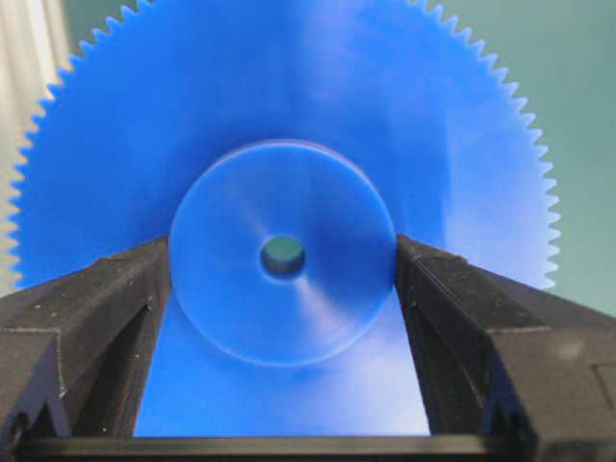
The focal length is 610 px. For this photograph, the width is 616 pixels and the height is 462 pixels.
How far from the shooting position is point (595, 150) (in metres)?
0.275

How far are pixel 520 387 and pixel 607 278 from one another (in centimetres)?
23.2

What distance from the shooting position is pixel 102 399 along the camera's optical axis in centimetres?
12.3

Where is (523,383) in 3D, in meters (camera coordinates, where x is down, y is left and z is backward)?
(0.020, -0.028, -0.077)

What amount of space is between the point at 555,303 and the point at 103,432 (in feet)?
0.283

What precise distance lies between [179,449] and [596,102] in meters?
0.262

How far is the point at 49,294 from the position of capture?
10.6 centimetres

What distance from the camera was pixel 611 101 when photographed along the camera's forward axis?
273 millimetres

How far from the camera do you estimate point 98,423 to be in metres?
0.120

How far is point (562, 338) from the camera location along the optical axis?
0.084 metres

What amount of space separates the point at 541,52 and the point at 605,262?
0.099m

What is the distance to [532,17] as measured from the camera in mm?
272

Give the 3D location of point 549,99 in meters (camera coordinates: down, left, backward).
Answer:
(-0.057, -0.113, -0.273)

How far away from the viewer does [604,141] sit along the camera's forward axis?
27.5 centimetres

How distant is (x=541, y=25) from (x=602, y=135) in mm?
56

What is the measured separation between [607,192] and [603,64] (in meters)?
0.058

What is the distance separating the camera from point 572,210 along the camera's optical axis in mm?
276

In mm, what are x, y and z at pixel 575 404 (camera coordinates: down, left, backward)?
(21, -33, -73)
